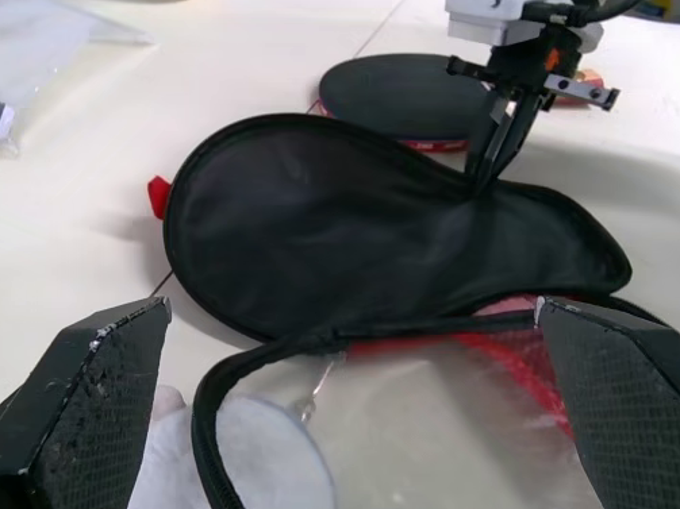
[INFO] viewer distance to the surface at column 458, row 68 (cm): 35.8
[INFO] the surface at column 111, row 382 camera distance (cm): 7.1
[INFO] straight-line distance the surface at column 403, row 465 to the surface at column 353, row 262 (cm): 12.0
[INFO] range to the surface at column 346, row 467 (cm): 22.6
[INFO] est. distance the surface at column 458, row 68 to the surface at column 221, row 137 (cm): 16.2
[INFO] the surface at column 403, row 465 camera range (cm): 23.1
[INFO] the surface at column 641, row 219 depth beyond the surface at column 353, row 262 (cm): 7.0
